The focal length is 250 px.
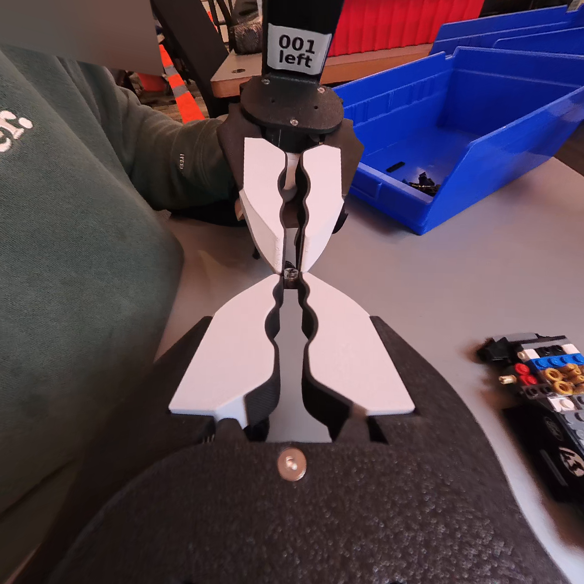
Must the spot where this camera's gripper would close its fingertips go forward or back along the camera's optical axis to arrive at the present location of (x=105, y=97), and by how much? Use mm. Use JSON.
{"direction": "forward", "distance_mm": 116}

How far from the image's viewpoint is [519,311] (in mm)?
210

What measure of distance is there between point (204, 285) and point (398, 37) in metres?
0.756

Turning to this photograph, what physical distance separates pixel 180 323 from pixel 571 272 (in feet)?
1.227

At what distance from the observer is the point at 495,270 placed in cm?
23.9

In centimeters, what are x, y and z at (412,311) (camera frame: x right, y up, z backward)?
(10.9, -1.8, -22.1)

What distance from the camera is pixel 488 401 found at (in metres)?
0.171

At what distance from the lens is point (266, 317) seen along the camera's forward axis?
0.095m

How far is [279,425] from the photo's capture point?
175 millimetres

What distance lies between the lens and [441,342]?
0.660 feet

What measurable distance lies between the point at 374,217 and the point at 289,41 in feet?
0.646

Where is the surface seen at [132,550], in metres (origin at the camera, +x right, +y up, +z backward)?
(-0.026, -0.041, -0.039)

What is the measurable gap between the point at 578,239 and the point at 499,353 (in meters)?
0.193

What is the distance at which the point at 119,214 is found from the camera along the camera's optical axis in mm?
200

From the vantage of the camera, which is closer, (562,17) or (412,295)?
(412,295)

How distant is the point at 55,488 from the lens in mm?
144

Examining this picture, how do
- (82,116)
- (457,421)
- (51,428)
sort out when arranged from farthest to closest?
1. (82,116)
2. (51,428)
3. (457,421)

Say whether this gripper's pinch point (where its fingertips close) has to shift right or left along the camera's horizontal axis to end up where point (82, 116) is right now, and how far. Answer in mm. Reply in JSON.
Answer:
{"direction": "left", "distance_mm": 176}

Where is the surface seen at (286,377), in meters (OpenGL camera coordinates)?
(-0.004, -0.068, -0.196)

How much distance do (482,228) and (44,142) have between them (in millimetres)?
390

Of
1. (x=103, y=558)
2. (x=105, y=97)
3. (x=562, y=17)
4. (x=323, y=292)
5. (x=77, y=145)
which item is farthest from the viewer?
(x=562, y=17)

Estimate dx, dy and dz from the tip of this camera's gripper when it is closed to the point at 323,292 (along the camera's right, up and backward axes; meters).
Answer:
(0.015, -0.008, 0.034)

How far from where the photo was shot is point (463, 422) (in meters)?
0.061

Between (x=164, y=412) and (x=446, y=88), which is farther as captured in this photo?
(x=446, y=88)

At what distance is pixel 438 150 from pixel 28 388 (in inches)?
21.20

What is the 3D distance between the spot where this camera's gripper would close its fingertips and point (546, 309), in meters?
0.228
